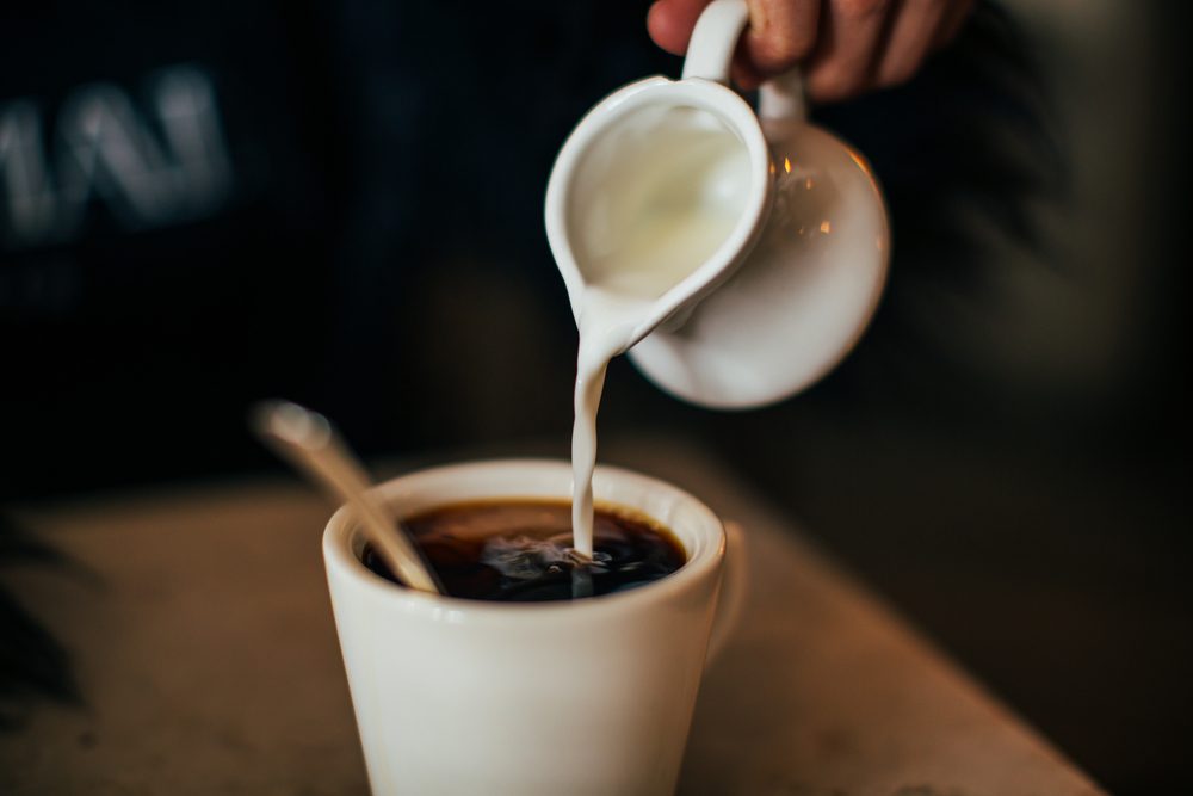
What's the depth of the dark coffee in this frame? (Unit: mm)

About 345 mm

What's the depth of the metal spoon in this frame? (Unit: mm)

About 300 mm

What's the depth of the mug rim in this frame? (Unit: mm)

About 290 mm

What's the depth of the spot at pixel (513, 483) in this frame? (Unit: mm)

About 366 mm

